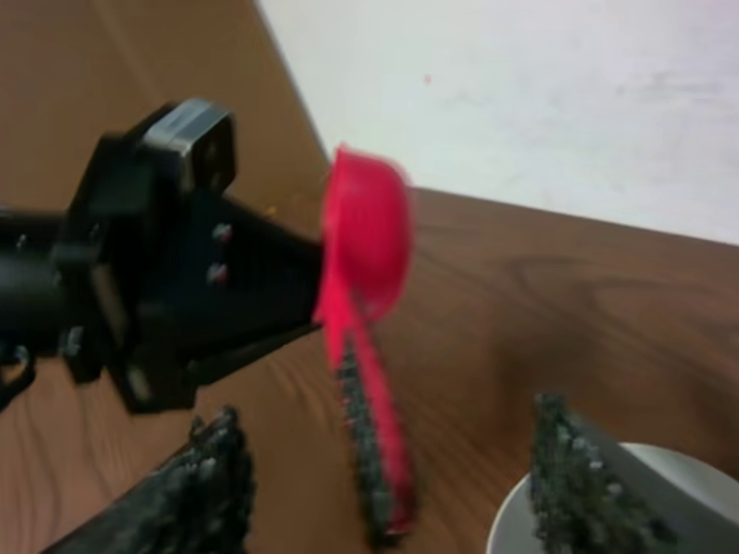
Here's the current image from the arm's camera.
Operator: Which is at a greater distance from the camera, the spot at pixel 267,413 or the spot at pixel 214,199?
Robot: spot at pixel 267,413
Operator: So how far away from us is the spot at pixel 373,237 in this picture, in cm? No need to be exact.
Robot: 15
Operator: From the camera, how far is the spot at pixel 94,454, in cm? No need to be exact.
Robot: 54
Operator: Report the depth value at the spot at pixel 715,74. Answer in cm. No need to be exact.
Robot: 37
